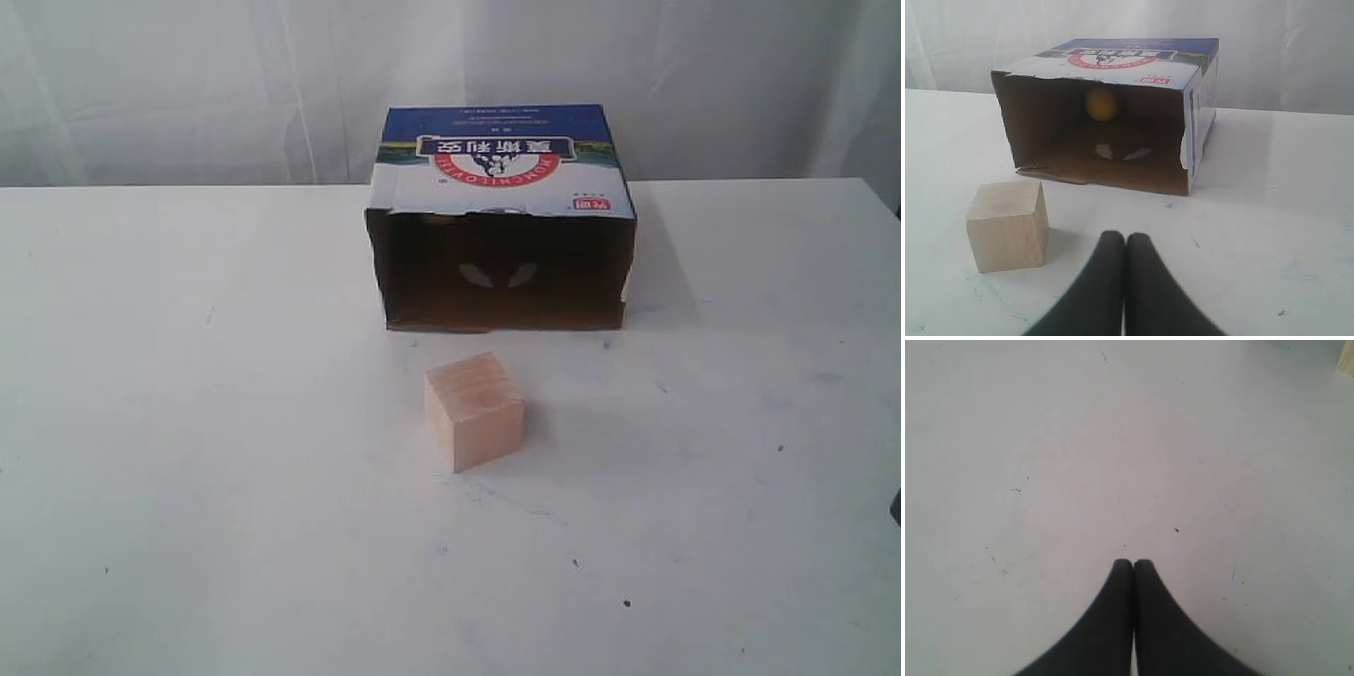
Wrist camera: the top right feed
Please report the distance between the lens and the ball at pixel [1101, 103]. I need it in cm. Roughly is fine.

62 cm

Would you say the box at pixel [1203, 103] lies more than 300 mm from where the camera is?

yes

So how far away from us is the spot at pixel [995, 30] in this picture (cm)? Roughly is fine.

81 cm

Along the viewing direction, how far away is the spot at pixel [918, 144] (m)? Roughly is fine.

0.67 m

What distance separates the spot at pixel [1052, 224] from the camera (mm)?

449 mm

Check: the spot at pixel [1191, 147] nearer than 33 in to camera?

yes

